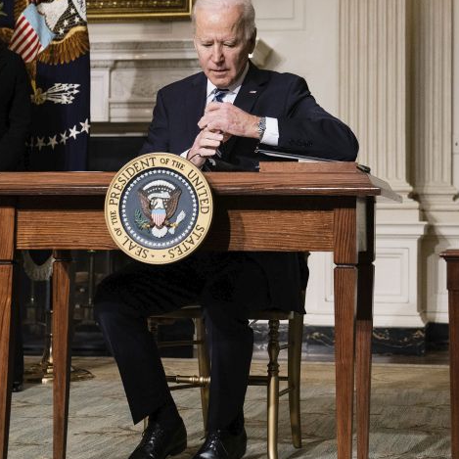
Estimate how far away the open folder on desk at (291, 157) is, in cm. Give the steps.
Edge pixels: (256, 152), (367, 165)
True span ≈ 27.9 cm
Span in pixels = √((367 − 256)² + (165 − 152)²) = 112 px
Focal length ≈ 1010 px
Depth = focal length × true span / span in pixels = 1010 × 27.9 / 112 = 251.6 cm
